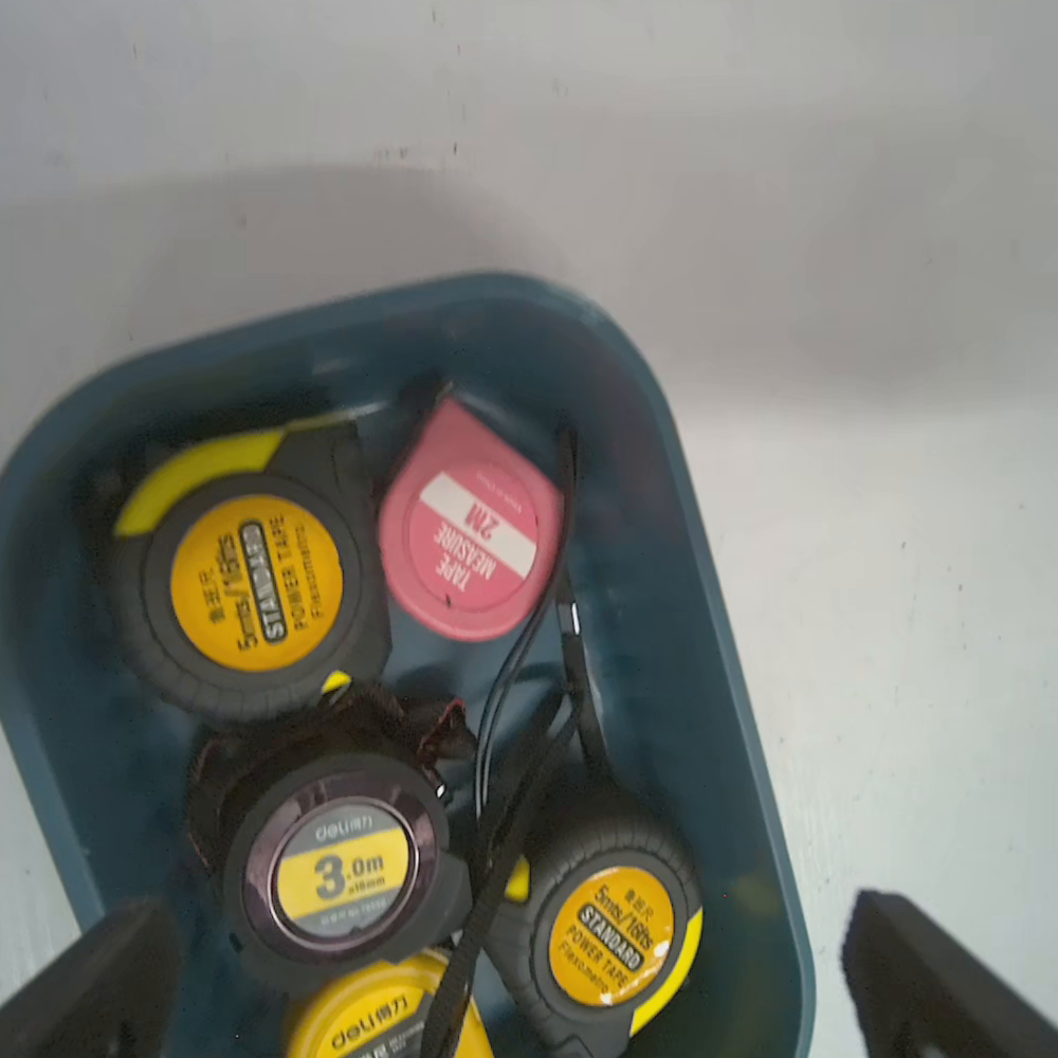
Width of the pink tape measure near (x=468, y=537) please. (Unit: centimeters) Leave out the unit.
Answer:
5.6
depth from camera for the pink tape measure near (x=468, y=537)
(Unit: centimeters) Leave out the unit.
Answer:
21.8
